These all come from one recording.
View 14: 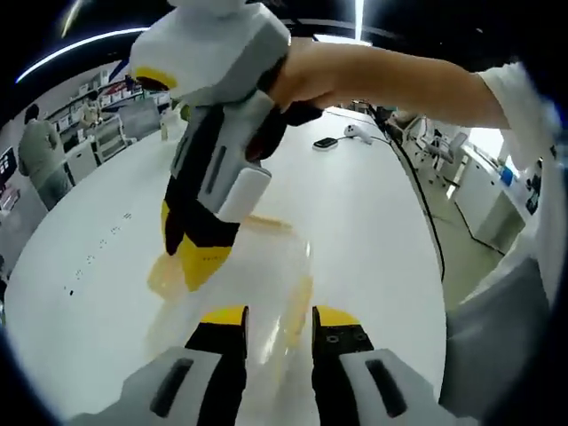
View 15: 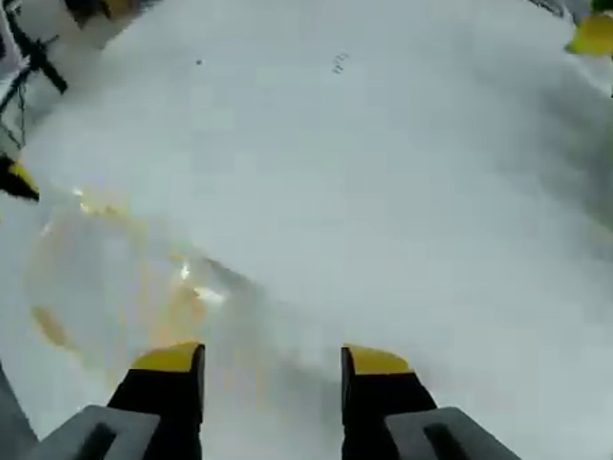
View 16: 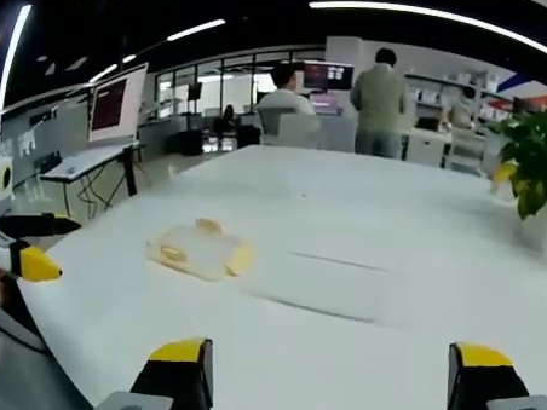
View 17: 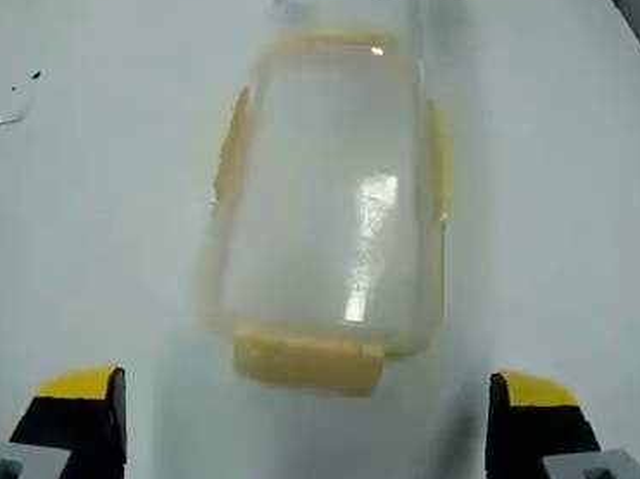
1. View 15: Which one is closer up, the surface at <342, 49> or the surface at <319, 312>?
The surface at <319, 312>
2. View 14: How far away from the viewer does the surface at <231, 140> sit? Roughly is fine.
0.09 m
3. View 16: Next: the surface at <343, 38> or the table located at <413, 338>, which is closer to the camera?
The table located at <413, 338>
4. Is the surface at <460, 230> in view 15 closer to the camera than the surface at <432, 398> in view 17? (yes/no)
No
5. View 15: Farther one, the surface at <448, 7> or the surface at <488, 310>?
The surface at <448, 7>
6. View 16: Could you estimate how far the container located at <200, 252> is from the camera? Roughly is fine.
0.40 m
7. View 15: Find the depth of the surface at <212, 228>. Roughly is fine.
0.28 m
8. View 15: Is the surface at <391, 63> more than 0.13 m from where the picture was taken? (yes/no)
Yes
